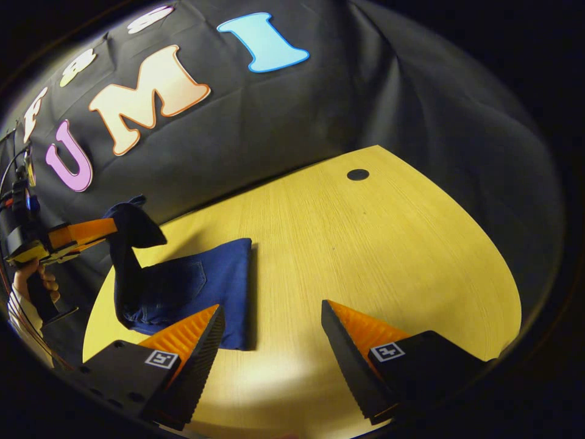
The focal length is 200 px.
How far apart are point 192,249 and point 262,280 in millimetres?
264

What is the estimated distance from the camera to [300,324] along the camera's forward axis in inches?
9.18

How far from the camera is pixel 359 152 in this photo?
53.2cm

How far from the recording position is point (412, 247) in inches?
10.27

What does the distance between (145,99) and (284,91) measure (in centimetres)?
39.0

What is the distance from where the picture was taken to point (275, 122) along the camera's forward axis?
456 millimetres

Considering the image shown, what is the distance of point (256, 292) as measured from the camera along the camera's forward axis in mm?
297

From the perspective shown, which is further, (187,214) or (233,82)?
(187,214)

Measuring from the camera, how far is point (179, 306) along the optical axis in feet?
0.912

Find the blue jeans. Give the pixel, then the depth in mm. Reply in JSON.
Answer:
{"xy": [209, 283], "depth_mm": 305}

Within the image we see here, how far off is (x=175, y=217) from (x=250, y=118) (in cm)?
48.8

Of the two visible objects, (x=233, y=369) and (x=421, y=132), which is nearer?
(x=233, y=369)

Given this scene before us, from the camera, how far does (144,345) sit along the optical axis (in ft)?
0.204

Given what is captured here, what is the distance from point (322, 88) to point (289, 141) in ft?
0.669

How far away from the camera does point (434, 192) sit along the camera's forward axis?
0.318 m

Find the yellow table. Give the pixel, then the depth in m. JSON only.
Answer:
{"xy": [367, 244], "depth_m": 0.298}

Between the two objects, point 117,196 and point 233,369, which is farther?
point 117,196

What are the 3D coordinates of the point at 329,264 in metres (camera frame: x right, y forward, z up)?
(0.059, 0.296, -0.079)

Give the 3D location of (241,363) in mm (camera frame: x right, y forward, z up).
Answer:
(-65, 199, -233)
